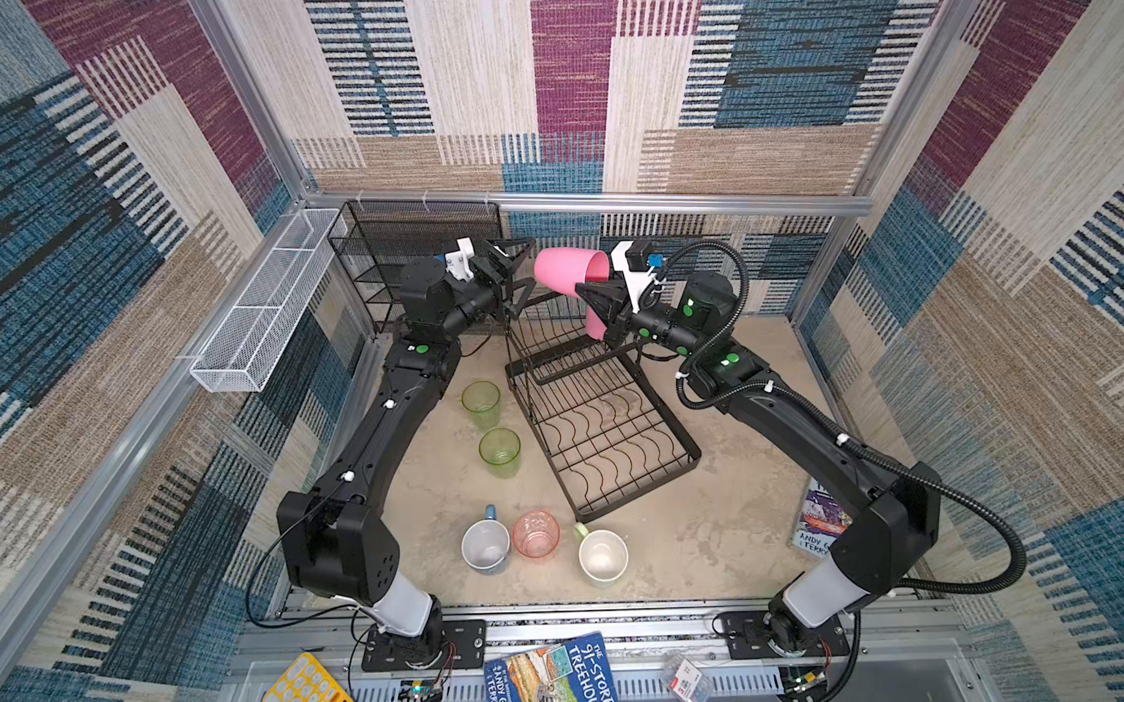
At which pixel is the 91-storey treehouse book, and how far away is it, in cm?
(572, 670), 70.3 cm
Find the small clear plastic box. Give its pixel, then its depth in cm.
(684, 678), 69.9 cm
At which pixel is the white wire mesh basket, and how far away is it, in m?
(254, 328), 0.751 m
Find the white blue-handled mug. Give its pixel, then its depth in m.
(485, 543), 0.829 m
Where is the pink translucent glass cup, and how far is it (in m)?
(536, 533), 0.862 m
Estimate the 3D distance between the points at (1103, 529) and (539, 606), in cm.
80.2
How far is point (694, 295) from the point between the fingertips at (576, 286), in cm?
19.7
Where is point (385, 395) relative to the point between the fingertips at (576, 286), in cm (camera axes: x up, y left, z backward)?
-15.5, 23.2, 14.0
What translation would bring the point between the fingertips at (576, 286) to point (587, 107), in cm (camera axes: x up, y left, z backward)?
36.4, -2.3, -16.3
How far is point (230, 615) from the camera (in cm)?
74.1
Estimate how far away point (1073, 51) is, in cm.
57.2
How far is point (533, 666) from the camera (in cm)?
70.9
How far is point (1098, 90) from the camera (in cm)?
54.5
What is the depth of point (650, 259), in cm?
56.0
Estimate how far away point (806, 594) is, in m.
0.612
